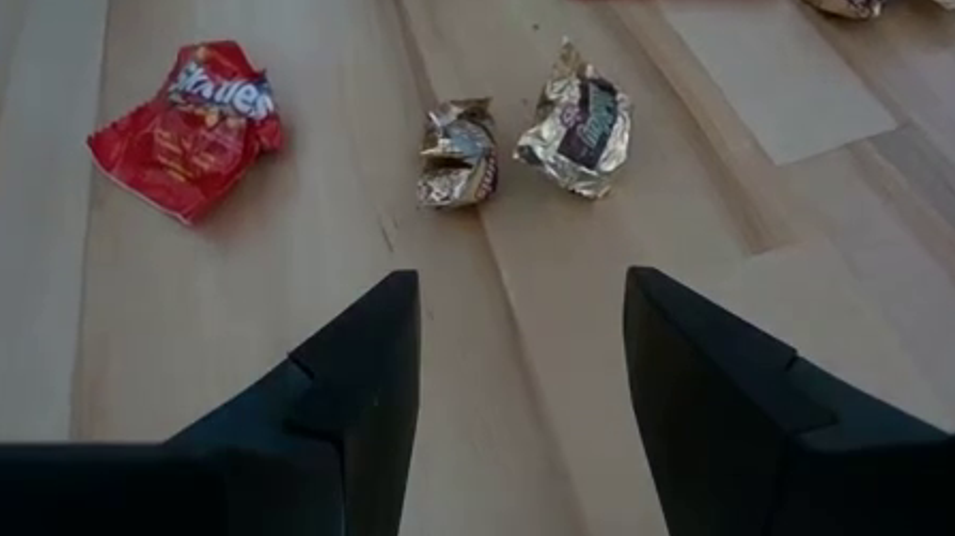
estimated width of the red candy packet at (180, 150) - 64 mm
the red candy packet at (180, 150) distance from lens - 254 mm
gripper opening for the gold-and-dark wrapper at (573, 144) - 30 mm
